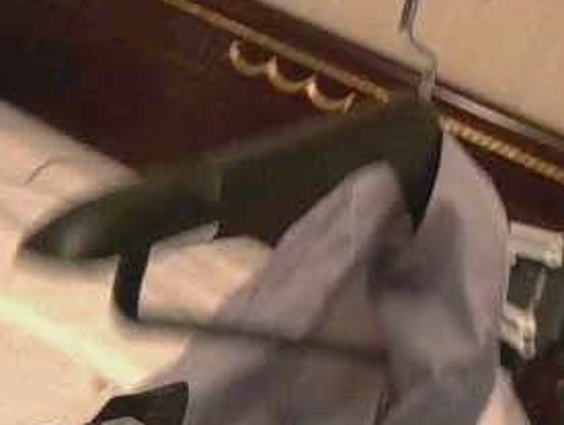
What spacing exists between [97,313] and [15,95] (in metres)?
1.429

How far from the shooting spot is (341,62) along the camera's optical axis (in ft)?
6.266

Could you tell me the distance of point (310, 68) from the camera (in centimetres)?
193.6

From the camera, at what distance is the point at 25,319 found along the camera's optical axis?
2.929 ft

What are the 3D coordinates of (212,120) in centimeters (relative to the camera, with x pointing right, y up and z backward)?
(-17.0, 22.9, -201.4)

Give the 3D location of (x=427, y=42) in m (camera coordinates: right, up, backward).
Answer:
(0.356, 0.415, -1.950)

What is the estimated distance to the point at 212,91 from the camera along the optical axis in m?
2.017

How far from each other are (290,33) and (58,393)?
1.330 m

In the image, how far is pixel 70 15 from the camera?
2151mm

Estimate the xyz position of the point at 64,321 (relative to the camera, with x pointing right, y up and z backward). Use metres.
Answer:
(-0.236, -0.118, -0.895)

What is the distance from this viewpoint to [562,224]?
1.765 metres

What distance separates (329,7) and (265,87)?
256 millimetres

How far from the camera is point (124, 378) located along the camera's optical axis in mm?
857

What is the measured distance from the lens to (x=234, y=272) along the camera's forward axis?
143.5cm

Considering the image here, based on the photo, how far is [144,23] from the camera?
2.083 meters
